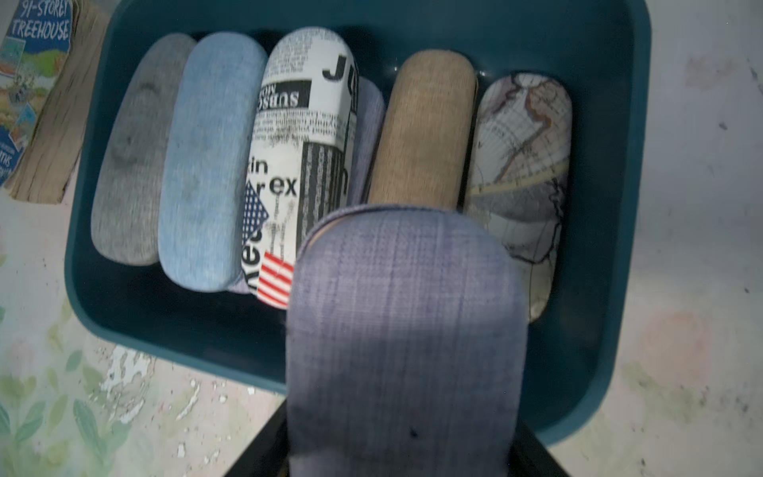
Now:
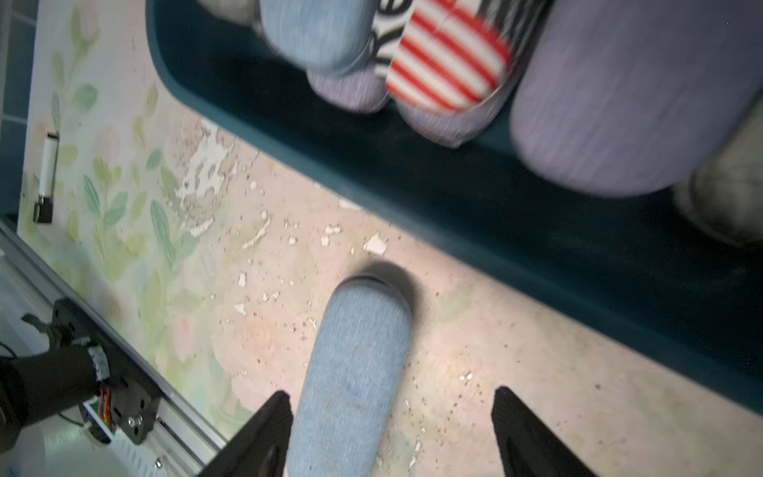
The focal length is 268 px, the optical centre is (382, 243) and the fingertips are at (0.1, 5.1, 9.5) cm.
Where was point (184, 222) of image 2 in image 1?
[113, 412]
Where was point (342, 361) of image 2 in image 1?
out of view
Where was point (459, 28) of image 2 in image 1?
[288, 273]
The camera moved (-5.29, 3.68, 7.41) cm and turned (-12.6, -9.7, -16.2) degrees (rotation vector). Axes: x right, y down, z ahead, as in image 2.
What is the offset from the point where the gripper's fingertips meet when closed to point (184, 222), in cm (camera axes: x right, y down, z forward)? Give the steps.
Same point in image 1: (113, 412)
Lens distortion: small, but non-square pixels can throw off triangulation
Depth by eye ≈ 25.8 cm
Right of the camera = (x - centre x) · depth / focal length = (184 - 382) · 25.8 / 268 = -19.1 cm
Down from the camera = (y - centre y) · depth / focal length = (222 - 243) · 25.8 / 268 = -2.0 cm
From the fingertips = (right, down, depth) - fingertips = (-19.1, -2.0, 25.8) - (0.1, 5.1, 9.5) = (-19.2, -7.1, 16.3) cm
Between the fingers? no
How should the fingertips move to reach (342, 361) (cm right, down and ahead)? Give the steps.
Same point in image 1: out of view, so can't triangulate
Depth by eye ≈ 17.0 cm
Right of the camera ≈ -2.6 cm
Down from the camera ≈ 6.9 cm
From the fingertips = (right, down, depth) - fingertips = (-2.6, 6.9, 17.0) - (0.1, 5.1, 9.5) = (-2.7, 1.8, 7.5) cm
Between the fingers? no
